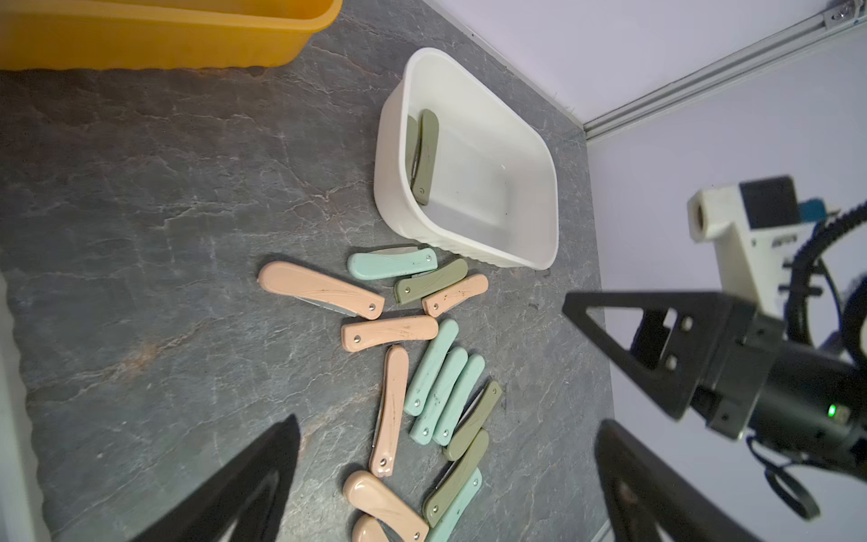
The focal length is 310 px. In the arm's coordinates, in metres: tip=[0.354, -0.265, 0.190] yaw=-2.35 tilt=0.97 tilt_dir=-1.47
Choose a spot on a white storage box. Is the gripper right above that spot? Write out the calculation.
White storage box: pixel (489, 215)
Where the gripper would land: (274, 385)
Gap right in the picture ≈ 0.239 m
Gap up in the picture ≈ 0.178 m
Picture right, in the arm's axes = (cos(yaw), sin(yaw)) = (cos(-2.35), sin(-2.35)) = (-0.703, -0.711)
Picture up, in the arm's axes = (-sin(yaw), cos(yaw)) = (0.711, -0.703)
Move = gap right × picture right + gap up × picture up = 0.239 × (-0.703, -0.711) + 0.178 × (0.711, -0.703) = (-0.041, -0.295) m
New position = tip + move = (0.354, -0.265) + (-0.041, -0.295) = (0.313, -0.560) m
Length of the move = √((-0.041)² + (-0.295)²) = 0.298 m
Lined up (within 0.02 m)? 0.298 ≥ 0.02, so no
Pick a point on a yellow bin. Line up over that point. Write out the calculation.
Yellow bin: pixel (137, 44)
Where the gripper would land: (274, 385)
Gap right in the picture ≈ -0.096 m
Gap up in the picture ≈ 0.171 m
Picture right, in the arm's axes = (cos(yaw), sin(yaw)) = (cos(-2.35), sin(-2.35)) = (-0.703, -0.711)
Picture up, in the arm's axes = (-sin(yaw), cos(yaw)) = (0.711, -0.703)
Move = gap right × picture right + gap up × picture up = -0.096 × (-0.703, -0.711) + 0.171 × (0.711, -0.703) = (0.189, -0.052) m
New position = tip + move = (0.354, -0.265) + (0.189, -0.052) = (0.543, -0.317) m
Length of the move = √(0.189² + (-0.052)²) = 0.196 m
Lined up already (within 0.02 m)? 0.196 ≥ 0.02, so no
